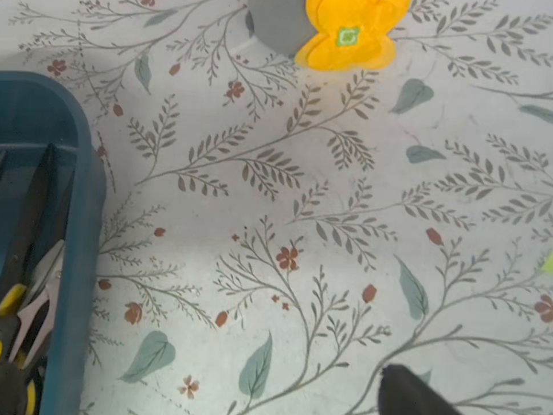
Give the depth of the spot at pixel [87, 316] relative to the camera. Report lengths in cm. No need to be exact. 21 centimetres.
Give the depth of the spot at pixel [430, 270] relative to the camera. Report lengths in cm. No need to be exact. 25 centimetres.
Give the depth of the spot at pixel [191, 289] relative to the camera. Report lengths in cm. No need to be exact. 23 centimetres.
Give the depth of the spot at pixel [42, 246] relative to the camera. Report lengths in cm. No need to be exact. 23 centimetres.
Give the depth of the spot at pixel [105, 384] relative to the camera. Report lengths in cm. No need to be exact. 21 centimetres.
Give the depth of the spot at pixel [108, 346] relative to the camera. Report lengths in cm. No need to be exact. 22 centimetres.
